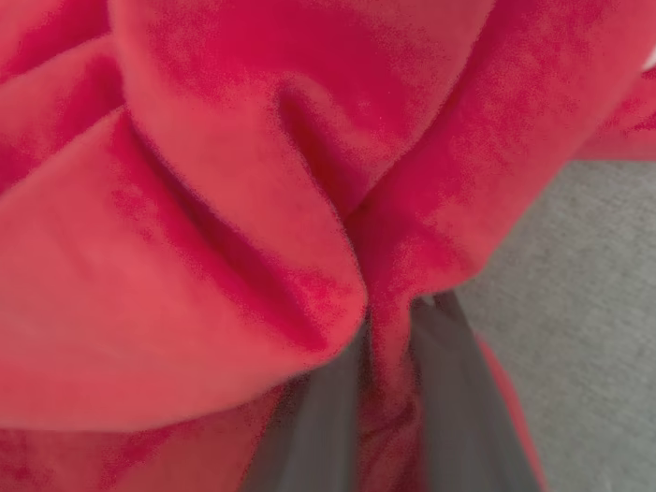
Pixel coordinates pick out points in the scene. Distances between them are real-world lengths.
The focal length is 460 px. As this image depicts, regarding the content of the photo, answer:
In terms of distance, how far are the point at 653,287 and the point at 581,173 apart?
32 mm

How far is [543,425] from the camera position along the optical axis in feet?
0.345

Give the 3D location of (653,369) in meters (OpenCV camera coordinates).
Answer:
(0.077, 0.030, 0.098)

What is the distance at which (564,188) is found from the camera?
0.327 ft

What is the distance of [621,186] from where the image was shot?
0.317 ft

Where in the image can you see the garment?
(192, 124)

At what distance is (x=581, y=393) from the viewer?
10.2 centimetres

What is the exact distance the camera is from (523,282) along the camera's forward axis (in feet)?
0.339

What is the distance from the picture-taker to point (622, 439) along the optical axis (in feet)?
0.332

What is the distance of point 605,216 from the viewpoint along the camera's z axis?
0.098 m

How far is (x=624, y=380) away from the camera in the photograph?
0.100m

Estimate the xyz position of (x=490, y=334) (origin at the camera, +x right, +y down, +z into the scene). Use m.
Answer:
(0.039, 0.021, 0.107)
